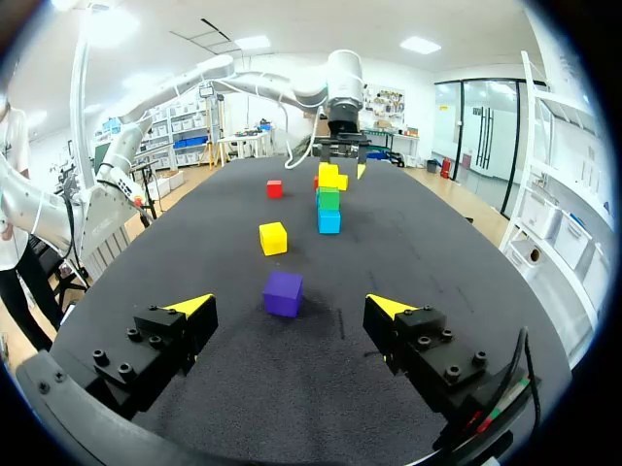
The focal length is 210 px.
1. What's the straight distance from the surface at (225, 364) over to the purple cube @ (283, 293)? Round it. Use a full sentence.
From the surface at (225, 364) to the purple cube @ (283, 293) it is 8 cm.
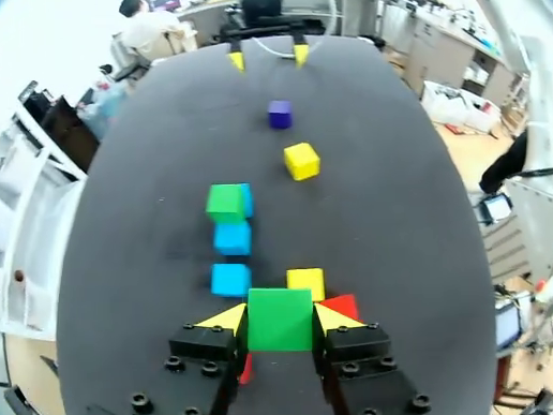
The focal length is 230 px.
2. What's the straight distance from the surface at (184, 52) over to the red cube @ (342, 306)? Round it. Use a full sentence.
From the surface at (184, 52) to the red cube @ (342, 306) it is 221 cm.
